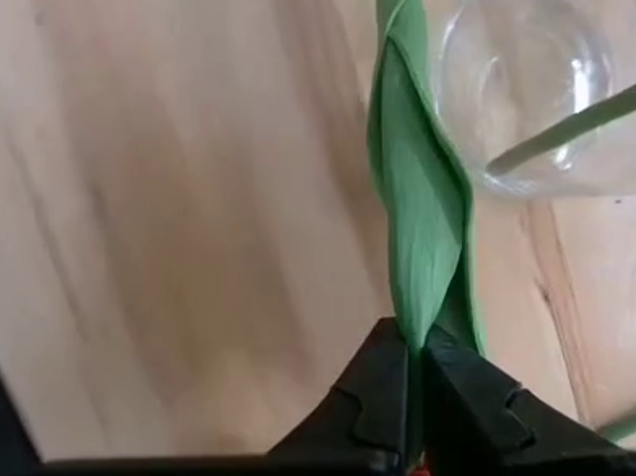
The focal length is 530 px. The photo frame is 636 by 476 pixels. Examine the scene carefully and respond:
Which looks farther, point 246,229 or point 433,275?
point 246,229

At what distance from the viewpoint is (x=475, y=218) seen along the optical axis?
5.39 inches

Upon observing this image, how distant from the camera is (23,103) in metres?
0.11

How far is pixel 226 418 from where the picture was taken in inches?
5.01

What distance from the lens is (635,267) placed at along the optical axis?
0.15 m

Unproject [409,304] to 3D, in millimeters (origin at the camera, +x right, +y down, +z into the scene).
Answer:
(17, 13, 98)

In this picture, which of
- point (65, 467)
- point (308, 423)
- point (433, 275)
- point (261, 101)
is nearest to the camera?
point (65, 467)

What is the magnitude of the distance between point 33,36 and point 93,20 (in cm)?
1.2

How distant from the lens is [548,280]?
0.471 feet

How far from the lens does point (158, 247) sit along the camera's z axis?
12.1 cm

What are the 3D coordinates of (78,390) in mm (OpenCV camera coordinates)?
(-52, 34, 120)

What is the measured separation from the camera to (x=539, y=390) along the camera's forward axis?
5.74 inches

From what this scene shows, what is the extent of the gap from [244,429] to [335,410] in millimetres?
69

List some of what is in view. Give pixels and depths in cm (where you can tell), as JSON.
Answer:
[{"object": "green tulip stem", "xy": [418, 202], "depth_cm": 10.4}, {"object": "glass vase", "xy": [571, 90]}]

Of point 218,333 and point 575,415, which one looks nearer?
point 218,333

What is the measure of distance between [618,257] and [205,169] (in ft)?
0.39

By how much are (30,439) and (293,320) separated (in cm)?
6.2

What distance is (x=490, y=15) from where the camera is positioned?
133mm
